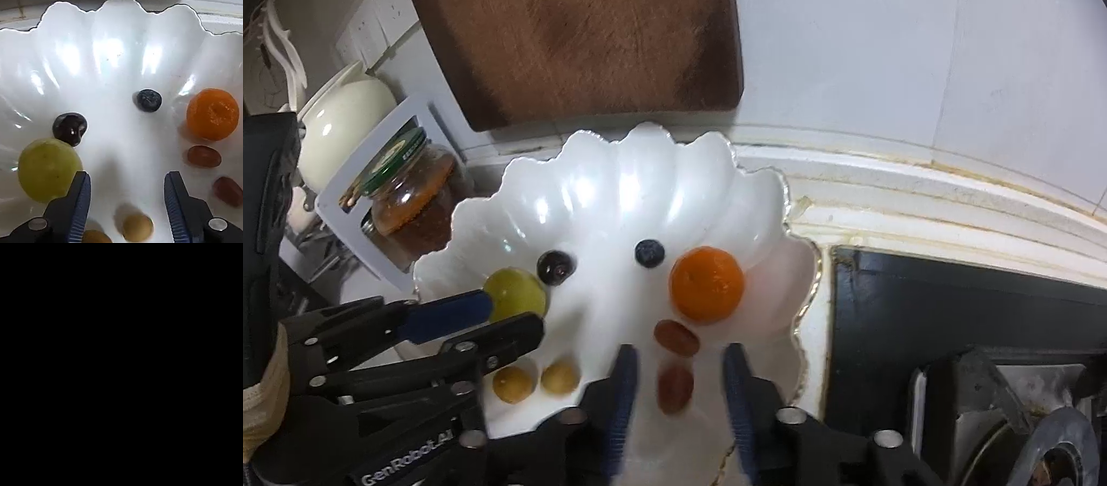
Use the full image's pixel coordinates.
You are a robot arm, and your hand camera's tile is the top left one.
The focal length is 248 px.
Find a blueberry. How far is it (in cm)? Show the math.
Position in the image: (148, 100)
Edges: (136, 100), (162, 100)
Span in pixels = 162 - 136 = 26 px
True span ~ 2.3 cm
Depth = focal length * true span / span in pixels = 248 * 2.3 / 26 = 21.9 cm
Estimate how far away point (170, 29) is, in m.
0.228
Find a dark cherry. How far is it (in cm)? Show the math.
Position in the image: (70, 128)
Edges: (54, 119), (83, 134)
Span in pixels = sqrt((83 - 54)**2 + (134 - 119)**2) = 33 px
True span ~ 2.6 cm
Depth = focal length * true span / span in pixels = 248 * 2.6 / 33 = 19.5 cm
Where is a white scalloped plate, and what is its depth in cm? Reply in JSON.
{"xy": [114, 51], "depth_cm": 23.7}
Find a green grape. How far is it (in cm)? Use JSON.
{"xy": [48, 175], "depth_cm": 15.0}
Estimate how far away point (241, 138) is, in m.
0.201
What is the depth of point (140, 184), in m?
0.191
